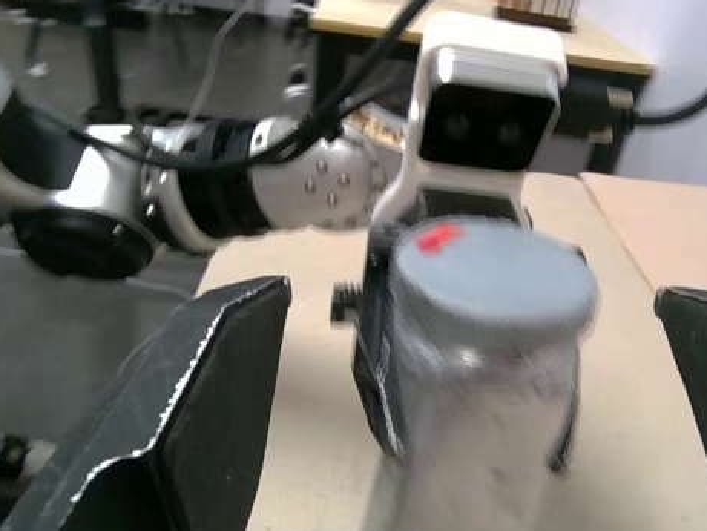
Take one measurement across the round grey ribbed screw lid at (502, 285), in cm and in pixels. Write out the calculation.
True size ≈ 4.6 cm
Opposite edges: (391, 267), (597, 301)
Apparent size = √((597 − 391)² + (301 − 267)²) = 209 px
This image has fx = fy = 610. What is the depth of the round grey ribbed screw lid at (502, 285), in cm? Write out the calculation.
Depth = focal length × true size / apparent size = 610 × 4.6 / 209 = 13.4 cm
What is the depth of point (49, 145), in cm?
28.5
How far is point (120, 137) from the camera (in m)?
0.308
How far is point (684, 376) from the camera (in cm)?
9.7
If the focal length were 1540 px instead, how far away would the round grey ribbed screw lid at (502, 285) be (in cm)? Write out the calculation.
Depth = focal length × true size / apparent size = 1540 × 4.6 / 209 = 33.9 cm
